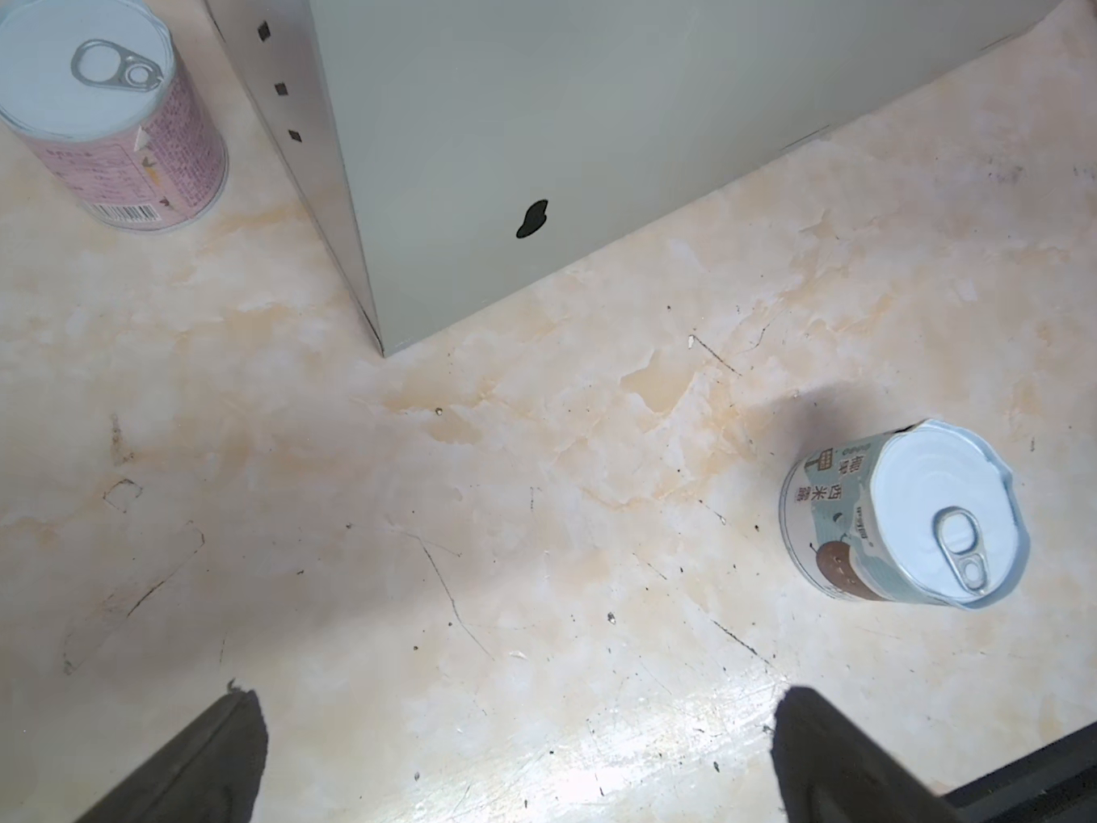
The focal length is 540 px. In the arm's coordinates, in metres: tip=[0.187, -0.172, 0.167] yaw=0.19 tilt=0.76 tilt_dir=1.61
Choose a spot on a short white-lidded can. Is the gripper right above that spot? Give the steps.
Short white-lidded can: at (76, 64)
Going straight down, the gripper lands at: (461, 642)
Offset right in the picture ≈ -0.163 m
Offset up in the picture ≈ 0.214 m
Picture right, in the arm's axes = (cos(yaw), sin(yaw)) = (cos(0.19), sin(0.19)) = (0.982, 0.189)
Picture up, in the arm's axes = (-sin(yaw), cos(yaw)) = (-0.189, 0.982)
Move = offset right × picture right + offset up × picture up = -0.163 × (0.982, 0.189) + 0.214 × (-0.189, 0.982) = (-0.201, 0.179) m
Goal = tip + move = (0.187, -0.172) + (-0.201, 0.179) = (-0.014, 0.007) m
Length of the move = √((-0.201)² + 0.179²) = 0.269 m
Lined up (within 0.02 m)? 0.269 ≥ 0.02, so no
